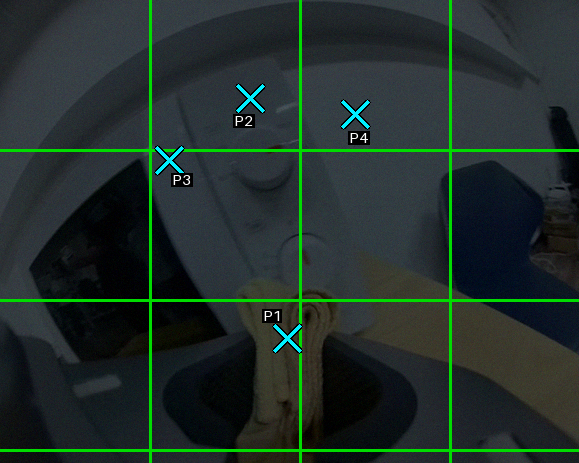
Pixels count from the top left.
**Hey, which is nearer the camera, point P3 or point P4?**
point P3

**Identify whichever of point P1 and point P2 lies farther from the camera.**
point P2

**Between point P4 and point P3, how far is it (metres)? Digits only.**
0.64

